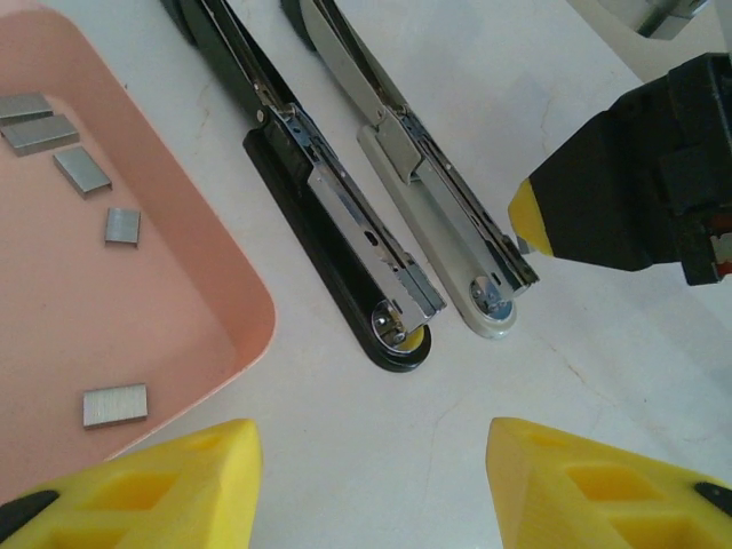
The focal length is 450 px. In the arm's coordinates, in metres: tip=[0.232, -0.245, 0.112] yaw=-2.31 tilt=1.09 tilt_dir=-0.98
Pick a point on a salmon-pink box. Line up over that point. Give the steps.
Salmon-pink box: at (172, 297)
Where the gripper would land: (266, 500)
Offset right in the image ≈ -0.050 m
Offset up in the image ≈ 0.074 m
Image right, in the arm's axes = (cos(yaw), sin(yaw)) = (cos(-2.31), sin(-2.31)) = (-0.674, -0.739)
Image up, in the arm's axes = (-sin(yaw), cos(yaw)) = (0.739, -0.674)
Move = offset right * image right + offset up * image up = -0.050 * (-0.674, -0.739) + 0.074 * (0.739, -0.674) = (0.088, -0.013) m
New position = tip + move = (0.232, -0.245) + (0.088, -0.013) = (0.320, -0.258) m
Distance to move = sqrt(0.088^2 + (-0.013)^2) = 0.089 m
Lined up before the move (within 0.02 m)? 0.089 >= 0.02, so no
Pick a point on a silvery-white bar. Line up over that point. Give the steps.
Silvery-white bar: at (440, 212)
Where the gripper would land: (266, 500)
Offset right in the image ≈ 0.082 m
Offset up in the image ≈ 0.158 m
Image right, in the arm's axes = (cos(yaw), sin(yaw)) = (cos(-2.31), sin(-2.31)) = (-0.674, -0.739)
Image up, in the arm's axes = (-sin(yaw), cos(yaw)) = (0.739, -0.674)
Move = offset right * image right + offset up * image up = 0.082 * (-0.674, -0.739) + 0.158 * (0.739, -0.674) = (0.061, -0.167) m
New position = tip + move = (0.232, -0.245) + (0.061, -0.167) = (0.293, -0.412) m
Distance to move = sqrt(0.061^2 + (-0.167)^2) = 0.178 m
Lined up before the move (within 0.02 m)? 0.178 >= 0.02, so no
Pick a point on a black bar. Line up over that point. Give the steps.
Black bar: at (333, 246)
Where the gripper would land: (266, 500)
Offset right in the image ≈ 0.016 m
Offset up in the image ≈ 0.113 m
Image right, in the arm's axes = (cos(yaw), sin(yaw)) = (cos(-2.31), sin(-2.31)) = (-0.674, -0.739)
Image up, in the arm's axes = (-sin(yaw), cos(yaw)) = (0.739, -0.674)
Move = offset right * image right + offset up * image up = 0.016 * (-0.674, -0.739) + 0.113 * (0.739, -0.674) = (0.073, -0.088) m
New position = tip + move = (0.232, -0.245) + (0.073, -0.088) = (0.305, -0.333) m
Distance to move = sqrt(0.073^2 + (-0.088)^2) = 0.114 m
Lined up before the move (within 0.02 m)? 0.114 >= 0.02, so no
